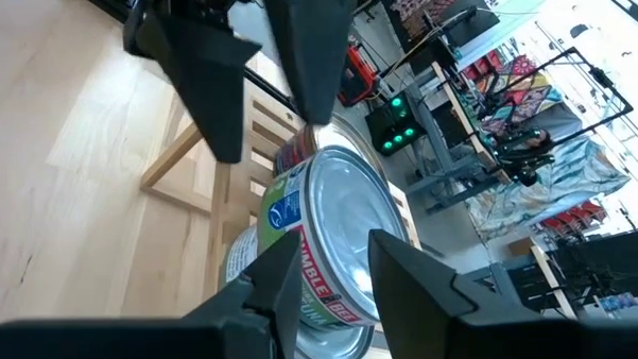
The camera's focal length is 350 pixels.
**Question:** What is the separation between the fingertips and the green-labelled tuna tin @ [327, 200] (centimetres)? Round it.
**Answer:** 4 centimeters

**Question:** quick check: the silver lid @ [354, 208] left or right of the tool tip
**Answer:** right

**Question:** The silver lid @ [354, 208]: how far in front of the fingers, along the direction the hand points (centimetres)? Round it.
**Answer:** 6 centimeters

